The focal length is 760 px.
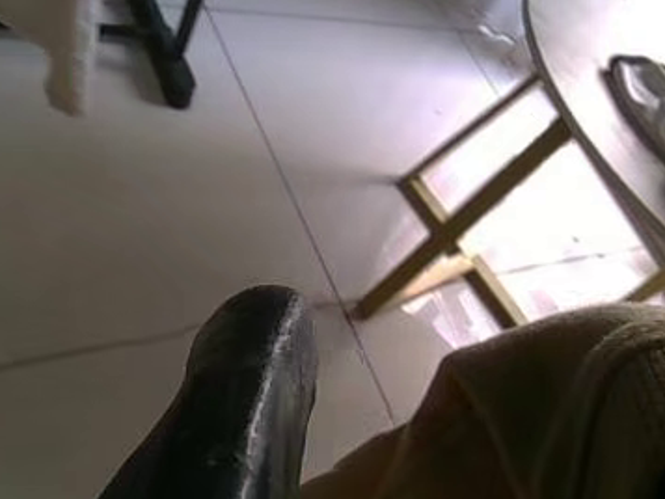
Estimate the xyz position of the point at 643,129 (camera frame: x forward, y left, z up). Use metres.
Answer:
(0.690, -0.293, 0.113)

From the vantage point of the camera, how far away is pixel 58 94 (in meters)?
0.768

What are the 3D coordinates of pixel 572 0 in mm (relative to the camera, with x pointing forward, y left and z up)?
(784, -255, 264)

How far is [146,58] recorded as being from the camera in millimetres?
1114

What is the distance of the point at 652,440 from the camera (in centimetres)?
6.5

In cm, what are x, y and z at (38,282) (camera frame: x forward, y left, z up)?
(84.5, 32.7, -3.7)

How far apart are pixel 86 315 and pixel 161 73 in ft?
1.329

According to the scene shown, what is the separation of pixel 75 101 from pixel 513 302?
678 mm

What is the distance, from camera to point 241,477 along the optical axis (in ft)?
0.204

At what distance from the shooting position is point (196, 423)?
6.7 centimetres

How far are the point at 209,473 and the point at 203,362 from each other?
0.75 inches

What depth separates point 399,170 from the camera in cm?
120.6

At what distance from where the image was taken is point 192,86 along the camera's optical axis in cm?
109.7

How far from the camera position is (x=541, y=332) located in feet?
0.343

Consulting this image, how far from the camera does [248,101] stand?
1.151 meters
